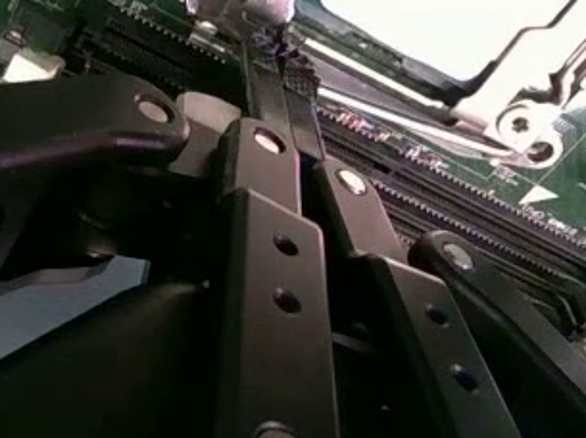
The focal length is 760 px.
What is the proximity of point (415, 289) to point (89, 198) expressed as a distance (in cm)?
4.5

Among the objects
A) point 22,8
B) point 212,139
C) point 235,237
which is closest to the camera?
point 235,237

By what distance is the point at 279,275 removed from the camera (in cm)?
8.9

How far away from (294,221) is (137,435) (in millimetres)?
39

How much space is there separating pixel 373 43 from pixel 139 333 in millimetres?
94

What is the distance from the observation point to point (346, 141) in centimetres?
16.9

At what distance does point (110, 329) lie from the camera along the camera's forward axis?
0.260 ft

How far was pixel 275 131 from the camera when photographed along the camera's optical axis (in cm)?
12.4

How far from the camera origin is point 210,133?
122mm

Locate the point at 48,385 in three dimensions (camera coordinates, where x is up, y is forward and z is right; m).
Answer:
(-0.015, 0.070, -0.022)

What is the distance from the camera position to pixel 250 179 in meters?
0.11

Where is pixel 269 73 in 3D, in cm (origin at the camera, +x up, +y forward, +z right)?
(2.8, 14.6, -0.4)

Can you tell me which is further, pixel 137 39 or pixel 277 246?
pixel 137 39

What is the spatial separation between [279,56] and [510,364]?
2.91 inches

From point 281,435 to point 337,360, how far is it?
2.6 cm

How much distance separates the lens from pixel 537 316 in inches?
4.62

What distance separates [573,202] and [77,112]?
0.13 metres

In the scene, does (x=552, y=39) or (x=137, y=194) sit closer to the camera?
(x=137, y=194)

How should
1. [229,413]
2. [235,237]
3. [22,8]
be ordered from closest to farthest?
1. [229,413]
2. [235,237]
3. [22,8]

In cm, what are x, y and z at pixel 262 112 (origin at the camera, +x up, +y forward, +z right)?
(1.8, 13.0, -0.5)

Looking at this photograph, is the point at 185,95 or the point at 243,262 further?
the point at 185,95

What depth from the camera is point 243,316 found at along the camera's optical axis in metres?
0.08

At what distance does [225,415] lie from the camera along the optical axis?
6.7cm
